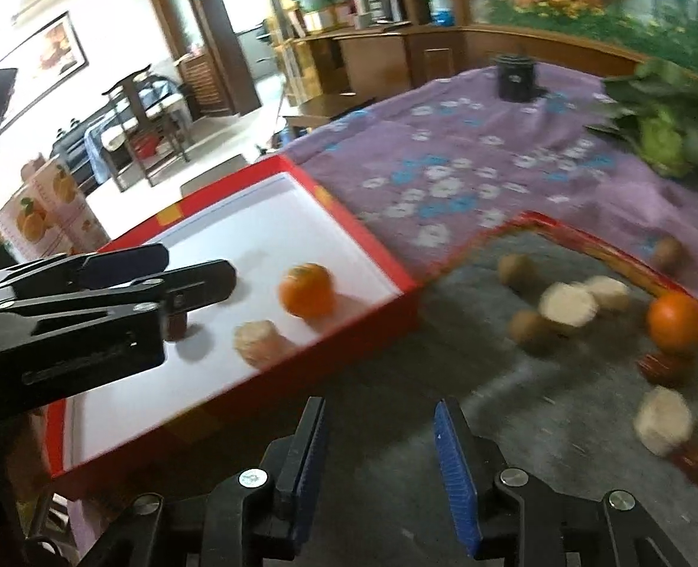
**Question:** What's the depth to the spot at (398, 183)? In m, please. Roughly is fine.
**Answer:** 0.33 m

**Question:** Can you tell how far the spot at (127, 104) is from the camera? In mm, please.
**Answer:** 2474 mm

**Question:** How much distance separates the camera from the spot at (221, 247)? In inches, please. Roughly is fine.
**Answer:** 12 in

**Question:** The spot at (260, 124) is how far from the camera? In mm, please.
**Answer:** 3004 mm

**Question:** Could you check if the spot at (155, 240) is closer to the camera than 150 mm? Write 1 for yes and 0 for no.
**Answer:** 0

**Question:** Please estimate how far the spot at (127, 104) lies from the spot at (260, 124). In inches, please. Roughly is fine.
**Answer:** 50 in

